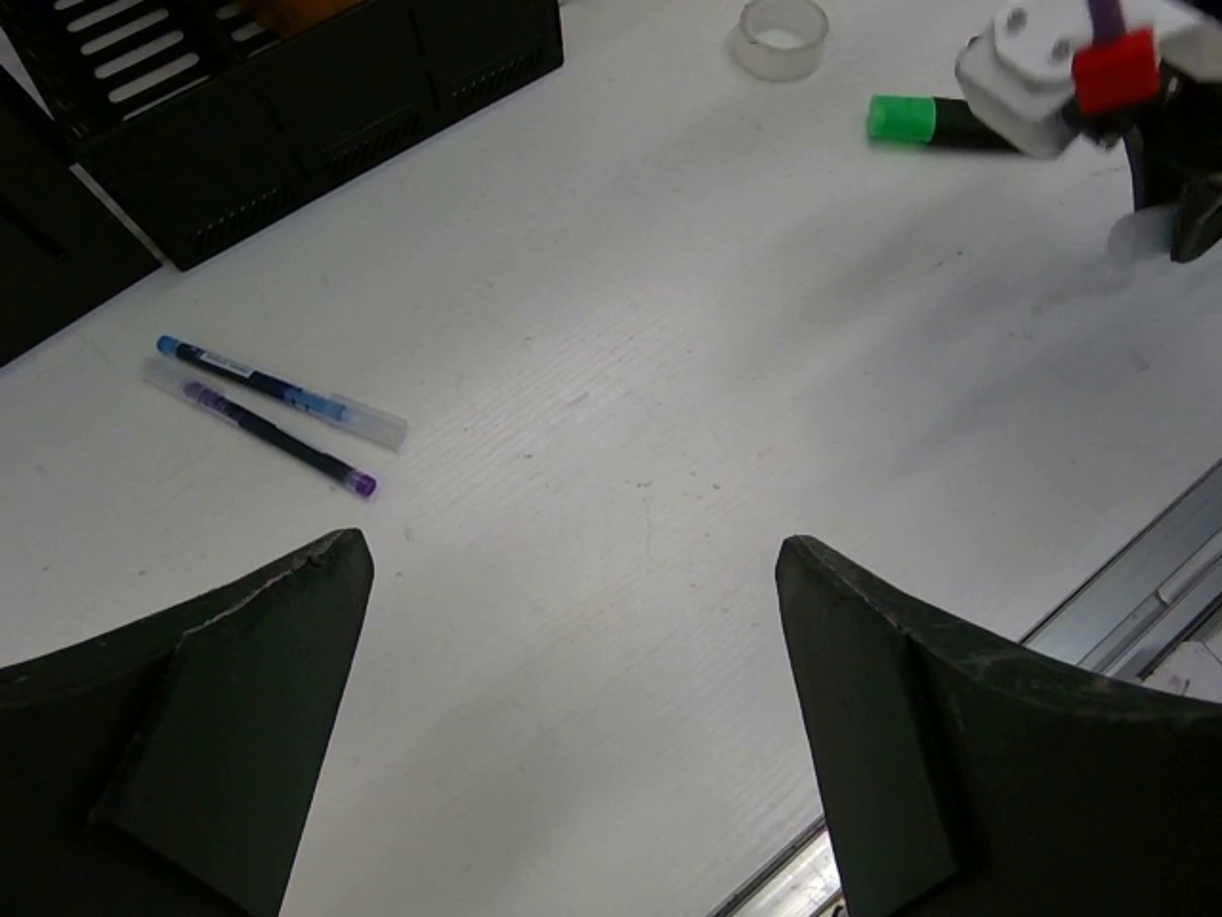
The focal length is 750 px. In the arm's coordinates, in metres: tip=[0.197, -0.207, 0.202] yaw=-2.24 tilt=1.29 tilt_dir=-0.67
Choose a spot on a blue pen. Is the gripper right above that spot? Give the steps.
Blue pen: pixel (340, 411)
Going straight down, the gripper lands at: (590, 676)
Gap right in the picture ~ -0.123 m
Gap up in the picture ~ 0.123 m
Picture right, in the arm's axes = (cos(yaw), sin(yaw)) = (cos(-2.24), sin(-2.24)) = (-0.620, -0.784)
Picture up, in the arm's axes = (-sin(yaw), cos(yaw)) = (0.784, -0.620)
Move = gap right * picture right + gap up * picture up = -0.123 * (-0.620, -0.784) + 0.123 * (0.784, -0.620) = (0.173, 0.020) m
Goal = tip + move = (0.197, -0.207) + (0.173, 0.020) = (0.370, -0.187) m
Length of the move = sqrt(0.173**2 + 0.020**2) = 0.174 m
Lined up (within 0.02 m)? 0.174 >= 0.02, so no
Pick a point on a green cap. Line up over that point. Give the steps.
Green cap: pixel (902, 119)
Going straight down, the gripper lands at: (590, 676)
Gap right in the picture ~ 0.166 m
Gap up in the picture ~ 0.290 m
Picture right, in the arm's axes = (cos(yaw), sin(yaw)) = (cos(-2.24), sin(-2.24)) = (-0.620, -0.784)
Picture up, in the arm's axes = (-sin(yaw), cos(yaw)) = (0.784, -0.620)
Move = gap right * picture right + gap up * picture up = 0.166 * (-0.620, -0.784) + 0.290 * (0.784, -0.620) = (0.124, -0.310) m
Goal = tip + move = (0.197, -0.207) + (0.124, -0.310) = (0.321, -0.517) m
Length of the move = sqrt(0.124**2 + (-0.310)**2) = 0.334 m
Lined up before moving (within 0.02 m)? 0.334 >= 0.02, so no
